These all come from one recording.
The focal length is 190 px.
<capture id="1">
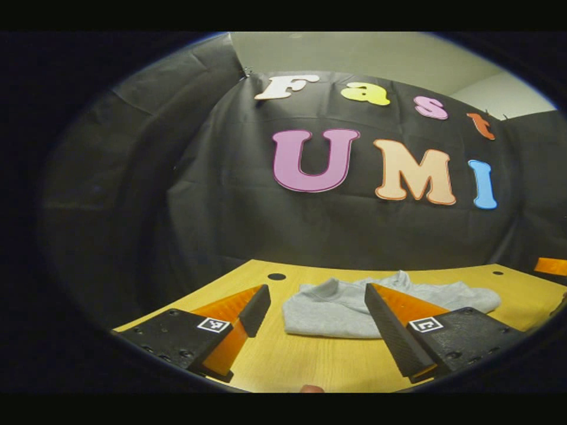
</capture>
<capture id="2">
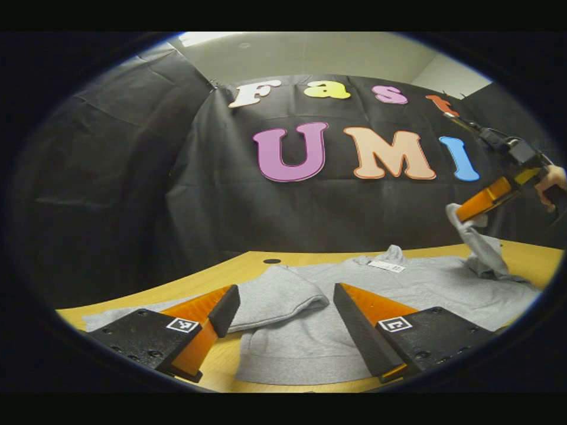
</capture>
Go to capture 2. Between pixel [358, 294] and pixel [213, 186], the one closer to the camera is pixel [358, 294].
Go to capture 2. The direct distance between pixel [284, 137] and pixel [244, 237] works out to 19 inches.
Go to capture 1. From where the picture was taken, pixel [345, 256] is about 24 inches away.
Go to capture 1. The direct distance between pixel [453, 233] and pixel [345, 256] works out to 18 inches.
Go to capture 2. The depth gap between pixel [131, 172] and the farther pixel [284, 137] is 8 inches.
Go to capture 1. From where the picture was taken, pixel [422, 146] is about 22 inches away.
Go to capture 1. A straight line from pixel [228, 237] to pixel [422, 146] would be 35 inches long.
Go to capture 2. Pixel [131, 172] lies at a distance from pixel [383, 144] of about 38 inches.
